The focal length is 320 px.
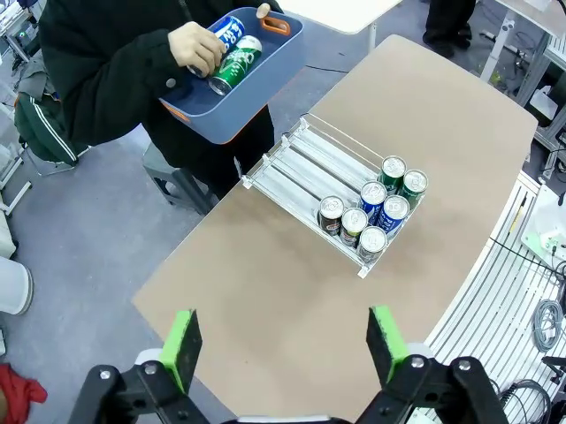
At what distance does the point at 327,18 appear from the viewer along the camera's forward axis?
1.035 m

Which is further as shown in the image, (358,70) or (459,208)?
(358,70)

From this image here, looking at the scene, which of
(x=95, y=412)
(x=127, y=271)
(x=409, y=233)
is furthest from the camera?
(x=127, y=271)

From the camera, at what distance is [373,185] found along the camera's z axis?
608mm

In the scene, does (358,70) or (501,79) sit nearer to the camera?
(358,70)

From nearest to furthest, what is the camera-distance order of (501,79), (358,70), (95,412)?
(95,412) → (358,70) → (501,79)

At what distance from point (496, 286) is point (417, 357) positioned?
0.863 metres

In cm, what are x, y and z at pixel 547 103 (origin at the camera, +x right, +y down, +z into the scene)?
(173.4, -72.8, 148.2)

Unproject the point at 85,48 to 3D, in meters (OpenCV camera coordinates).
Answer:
(-0.389, -0.325, 0.474)

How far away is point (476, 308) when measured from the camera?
2.411 ft

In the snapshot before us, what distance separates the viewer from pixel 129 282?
5.498 ft

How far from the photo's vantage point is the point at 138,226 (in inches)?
70.91

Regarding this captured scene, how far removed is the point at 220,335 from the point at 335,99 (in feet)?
2.299

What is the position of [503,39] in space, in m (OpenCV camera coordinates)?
(1.211, -0.968, 1.264)

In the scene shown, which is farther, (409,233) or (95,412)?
(409,233)

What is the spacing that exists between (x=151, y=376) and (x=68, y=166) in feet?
8.537

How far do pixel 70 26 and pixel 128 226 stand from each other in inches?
60.93

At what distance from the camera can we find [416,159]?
77.1 centimetres

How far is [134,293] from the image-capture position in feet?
5.410

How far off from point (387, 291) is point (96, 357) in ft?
5.659

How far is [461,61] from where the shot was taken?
2023 mm

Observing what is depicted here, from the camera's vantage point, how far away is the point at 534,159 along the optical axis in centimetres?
162.4

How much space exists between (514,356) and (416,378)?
90.5cm
